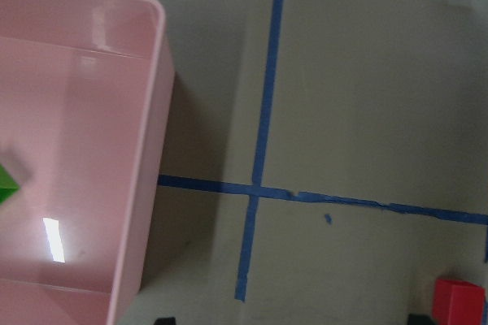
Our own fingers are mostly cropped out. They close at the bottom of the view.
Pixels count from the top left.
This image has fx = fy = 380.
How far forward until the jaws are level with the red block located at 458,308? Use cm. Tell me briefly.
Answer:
17.1 centimetres forward.
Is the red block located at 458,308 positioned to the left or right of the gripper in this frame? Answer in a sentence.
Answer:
It's right for the red block located at 458,308.
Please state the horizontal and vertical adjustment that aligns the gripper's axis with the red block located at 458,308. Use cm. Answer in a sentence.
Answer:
Go 16.3 centimetres right and 6.9 centimetres down.
